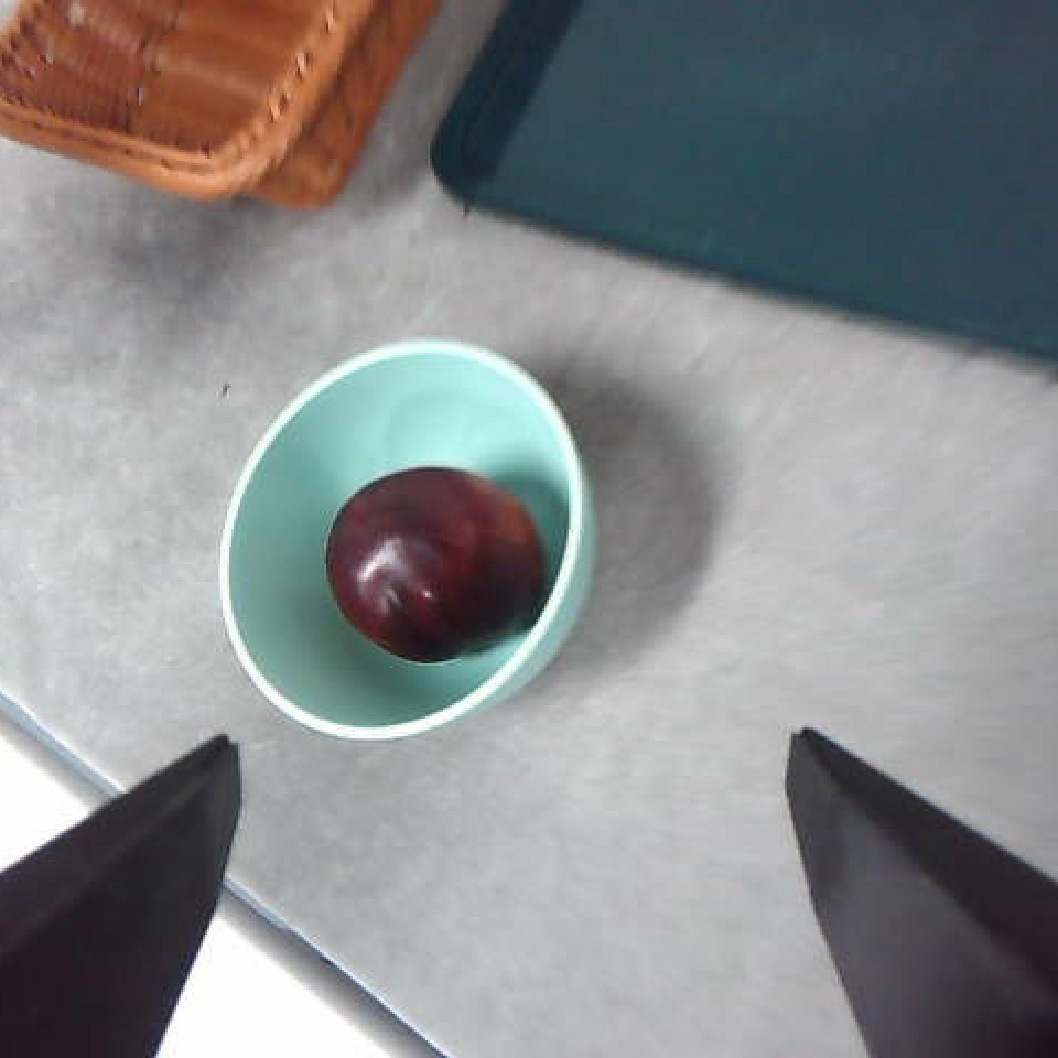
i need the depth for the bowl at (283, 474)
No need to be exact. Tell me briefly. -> Roughly 32 cm from the viewpoint.
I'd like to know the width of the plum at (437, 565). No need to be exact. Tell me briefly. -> Something like 6 cm.
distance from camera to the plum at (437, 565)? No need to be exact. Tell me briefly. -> Approximately 28 cm.
